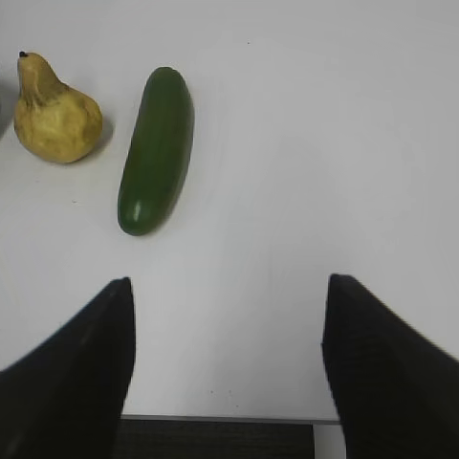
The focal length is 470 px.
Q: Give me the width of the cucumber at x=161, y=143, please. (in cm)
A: Approximately 5.2 cm.
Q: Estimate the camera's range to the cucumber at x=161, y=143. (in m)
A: Approximately 0.390 m.
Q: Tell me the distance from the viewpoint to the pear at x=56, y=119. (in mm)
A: Approximately 382 mm.
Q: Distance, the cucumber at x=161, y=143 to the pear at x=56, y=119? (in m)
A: Approximately 0.085 m.
